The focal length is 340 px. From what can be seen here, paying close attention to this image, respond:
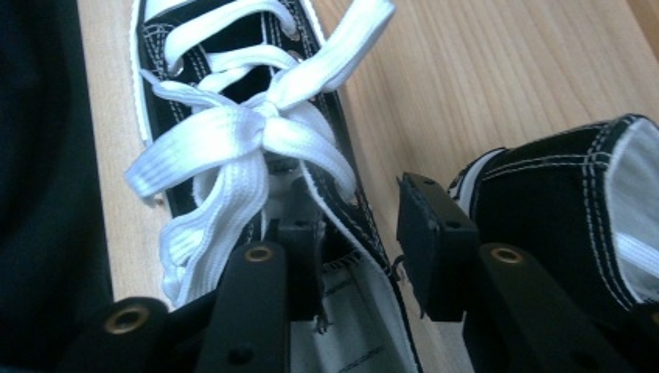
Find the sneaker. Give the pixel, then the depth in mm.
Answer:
(341,310), 152 mm

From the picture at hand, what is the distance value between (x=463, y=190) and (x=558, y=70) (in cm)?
10.5

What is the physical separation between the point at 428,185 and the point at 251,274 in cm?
5.5

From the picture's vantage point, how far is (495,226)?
125 mm

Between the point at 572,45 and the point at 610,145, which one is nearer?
the point at 610,145

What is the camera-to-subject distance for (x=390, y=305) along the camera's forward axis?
0.152m

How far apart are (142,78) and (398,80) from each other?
123 mm

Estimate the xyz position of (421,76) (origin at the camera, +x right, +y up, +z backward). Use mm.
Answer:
(50, 59, -182)

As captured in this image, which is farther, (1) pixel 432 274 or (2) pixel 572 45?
(2) pixel 572 45

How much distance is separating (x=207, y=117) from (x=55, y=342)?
7.74 inches

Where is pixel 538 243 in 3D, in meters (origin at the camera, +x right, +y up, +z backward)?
(0.068, -0.018, -0.108)

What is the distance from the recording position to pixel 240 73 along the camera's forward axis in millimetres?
128

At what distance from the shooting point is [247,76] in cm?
13.1

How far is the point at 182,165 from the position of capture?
7.8 centimetres

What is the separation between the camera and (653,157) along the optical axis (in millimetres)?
101

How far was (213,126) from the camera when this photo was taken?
0.076 metres

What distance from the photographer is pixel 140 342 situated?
2.06 inches
